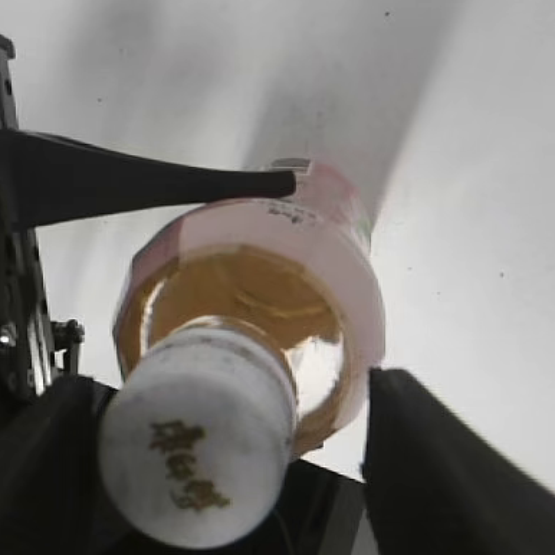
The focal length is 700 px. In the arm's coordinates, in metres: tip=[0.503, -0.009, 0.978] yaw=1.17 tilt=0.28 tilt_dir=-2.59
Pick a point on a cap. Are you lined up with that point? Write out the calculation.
Cap: pixel (199, 453)
Spot straight below the gripper: (230, 423)
Gap right in the image ≈ 0.000 m
Gap up in the image ≈ 0.005 m (measured parallel to the ground, though from here the point appears below the landing spot)
Image right, in the arm's axes = (cos(yaw), sin(yaw)) = (cos(1.17), sin(1.17)) = (0.390, 0.921)
Image up, in the arm's axes = (-sin(yaw), cos(yaw)) = (-0.921, 0.390)
Move = gap right * image right + gap up * image up = 0.000 * (0.390, 0.921) + 0.005 * (-0.921, 0.390) = (-0.005, 0.002) m
Target = tip + move = (0.503, -0.009) + (-0.005, 0.002) = (0.498, -0.007) m
Length of the move = sqrt((-0.005)^2 + 0.002^2) = 0.005 m
Lined up (within 0.02 m)? 0.005 < 0.02, so yes
